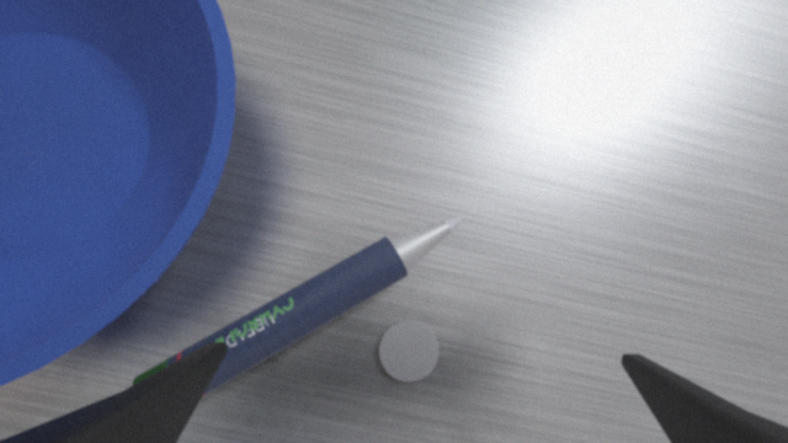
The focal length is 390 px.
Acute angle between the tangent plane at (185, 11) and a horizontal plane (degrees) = 52
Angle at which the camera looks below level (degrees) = 78
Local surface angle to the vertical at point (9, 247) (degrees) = 90
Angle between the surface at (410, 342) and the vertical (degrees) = 90
